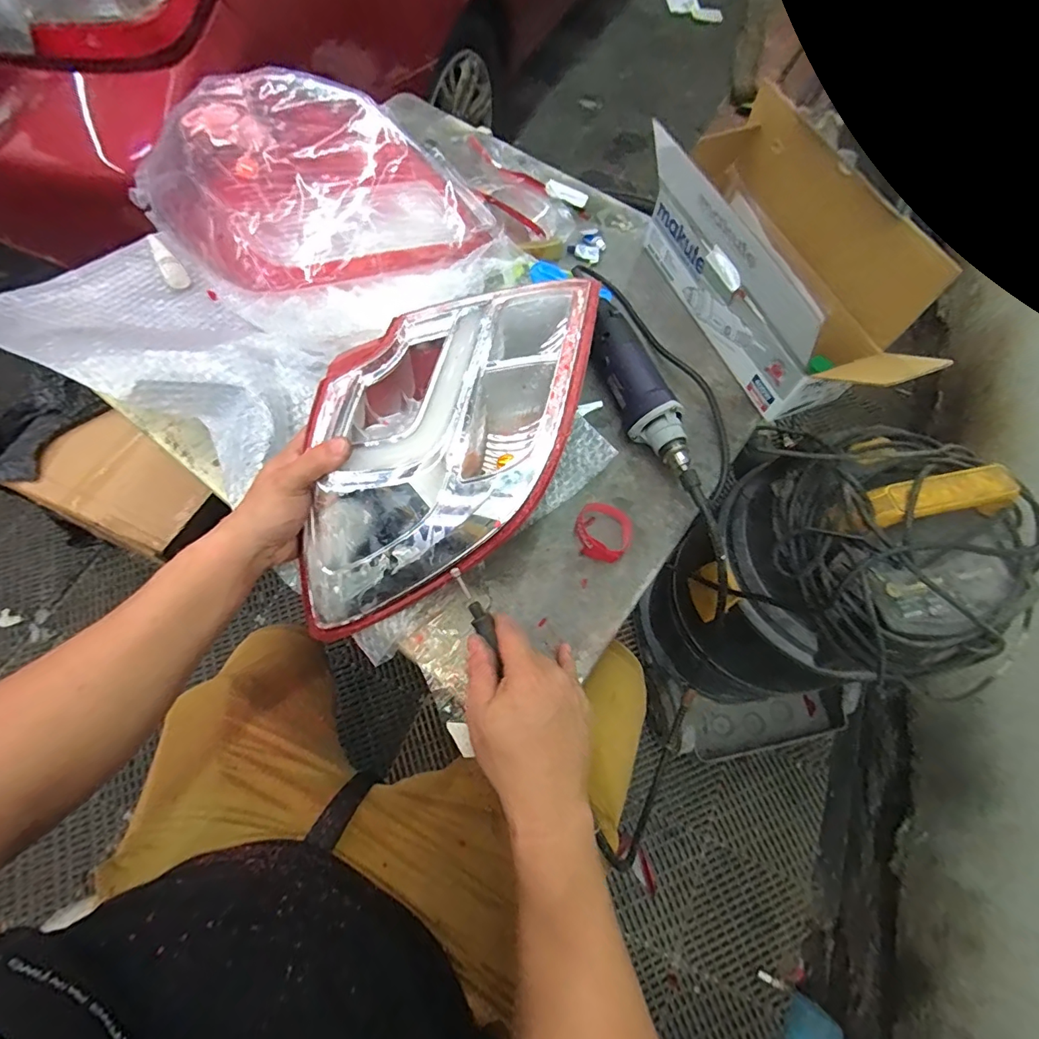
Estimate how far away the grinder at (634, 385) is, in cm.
54.8
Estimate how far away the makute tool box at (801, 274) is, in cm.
55.4
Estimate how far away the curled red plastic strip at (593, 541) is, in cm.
49.4
